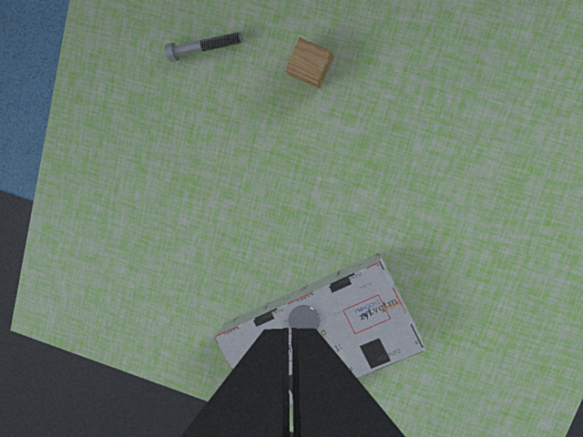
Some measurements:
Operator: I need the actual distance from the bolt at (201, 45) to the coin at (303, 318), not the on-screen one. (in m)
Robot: About 0.196 m apart.
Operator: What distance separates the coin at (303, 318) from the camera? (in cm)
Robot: 31.7 cm or so.
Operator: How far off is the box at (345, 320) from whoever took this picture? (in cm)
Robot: I'd say 31.5 cm.
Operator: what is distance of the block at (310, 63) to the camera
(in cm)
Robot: Looks like 29.8 cm.
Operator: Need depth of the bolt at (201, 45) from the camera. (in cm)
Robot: Somewhere near 31.9 cm.
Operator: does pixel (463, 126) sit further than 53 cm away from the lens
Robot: No
